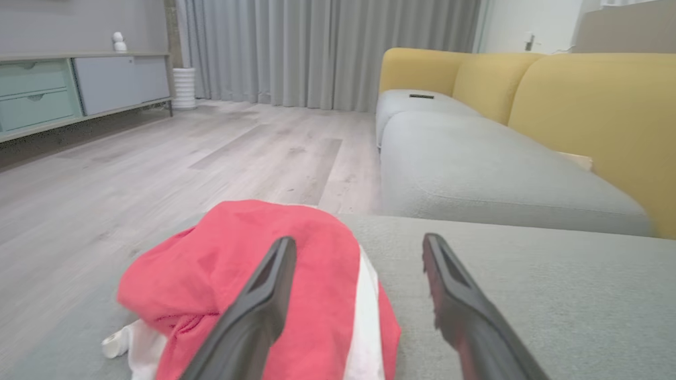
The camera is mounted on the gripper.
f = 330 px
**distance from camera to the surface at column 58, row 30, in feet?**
7 feet

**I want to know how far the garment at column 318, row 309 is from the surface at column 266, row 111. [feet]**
11 feet

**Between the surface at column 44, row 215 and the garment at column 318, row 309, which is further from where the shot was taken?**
the surface at column 44, row 215

